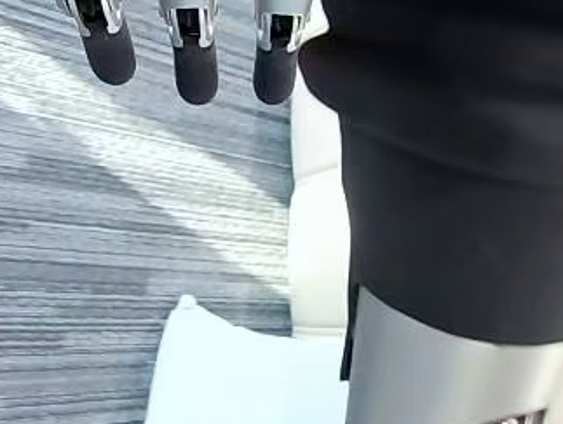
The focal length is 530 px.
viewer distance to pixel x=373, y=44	6 cm.
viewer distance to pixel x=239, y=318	67 cm.
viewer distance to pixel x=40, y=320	53 cm.
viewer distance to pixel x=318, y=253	70 cm.
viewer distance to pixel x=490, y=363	6 cm.
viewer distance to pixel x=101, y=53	16 cm.
